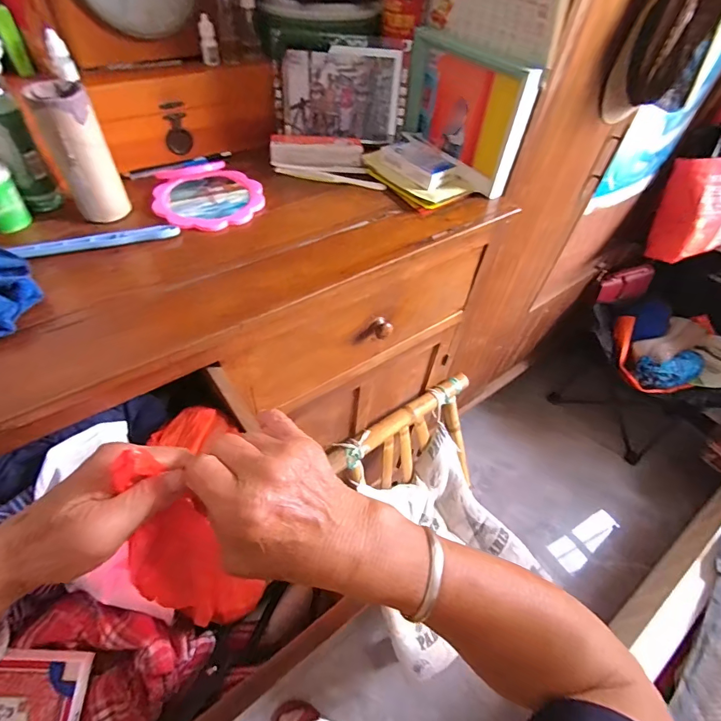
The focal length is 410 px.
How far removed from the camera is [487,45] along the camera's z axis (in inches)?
22.23

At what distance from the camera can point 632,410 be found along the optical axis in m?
1.572

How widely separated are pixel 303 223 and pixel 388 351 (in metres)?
0.265

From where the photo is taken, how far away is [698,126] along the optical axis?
99.4cm

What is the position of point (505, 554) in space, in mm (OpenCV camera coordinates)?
(383, 510, 1078)

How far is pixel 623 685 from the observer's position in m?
0.245

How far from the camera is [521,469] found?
1.539 meters

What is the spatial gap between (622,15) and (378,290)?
0.469m

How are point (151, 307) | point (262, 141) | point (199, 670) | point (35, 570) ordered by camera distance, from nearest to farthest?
point (35, 570) < point (199, 670) < point (151, 307) < point (262, 141)

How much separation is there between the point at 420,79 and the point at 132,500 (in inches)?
28.96

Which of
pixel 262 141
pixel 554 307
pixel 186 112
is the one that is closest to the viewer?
pixel 186 112

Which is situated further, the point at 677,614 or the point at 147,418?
the point at 677,614

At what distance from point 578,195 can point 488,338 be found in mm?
395

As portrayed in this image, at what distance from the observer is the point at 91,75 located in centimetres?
53.3

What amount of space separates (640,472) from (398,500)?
3.776 feet

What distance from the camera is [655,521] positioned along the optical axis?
5.070ft

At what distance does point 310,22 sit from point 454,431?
854 millimetres

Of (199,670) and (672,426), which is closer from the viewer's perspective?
(199,670)

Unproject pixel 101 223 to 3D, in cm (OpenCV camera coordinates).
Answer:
(-34.3, -18.1, 54.3)

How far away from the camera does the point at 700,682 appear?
71.3cm

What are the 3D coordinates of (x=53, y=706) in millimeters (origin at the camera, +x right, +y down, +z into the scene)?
(-233, 263, 311)

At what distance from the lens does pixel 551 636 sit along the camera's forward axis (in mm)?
253

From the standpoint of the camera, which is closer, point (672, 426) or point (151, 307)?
point (151, 307)
